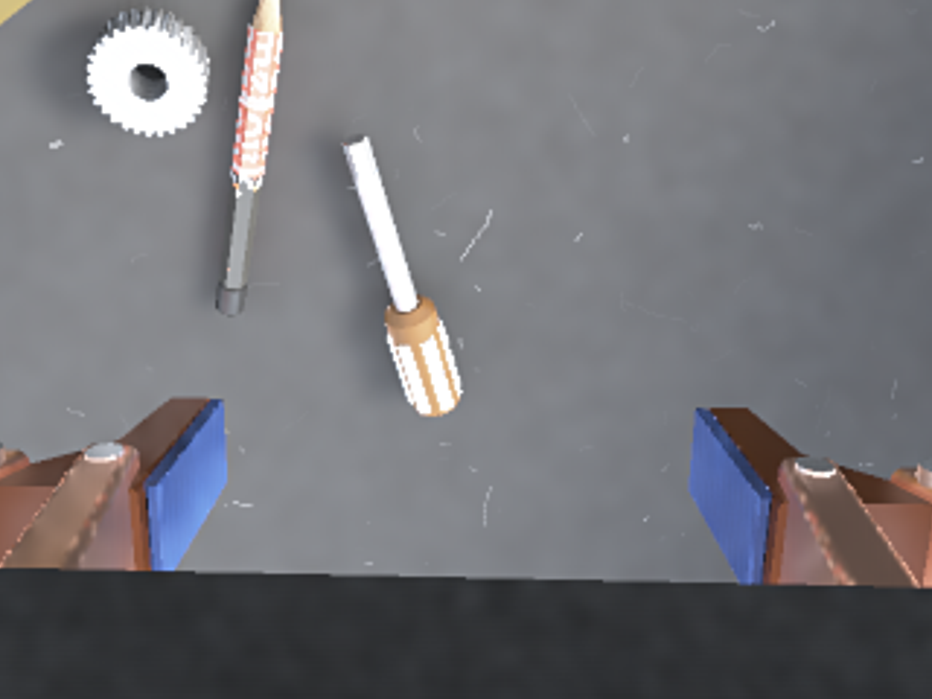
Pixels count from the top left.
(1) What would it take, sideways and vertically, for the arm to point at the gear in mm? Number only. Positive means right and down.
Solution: [-78, -53]
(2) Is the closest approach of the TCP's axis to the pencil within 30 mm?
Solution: no
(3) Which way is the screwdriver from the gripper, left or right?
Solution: left
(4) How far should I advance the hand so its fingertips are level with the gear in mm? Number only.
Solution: 88
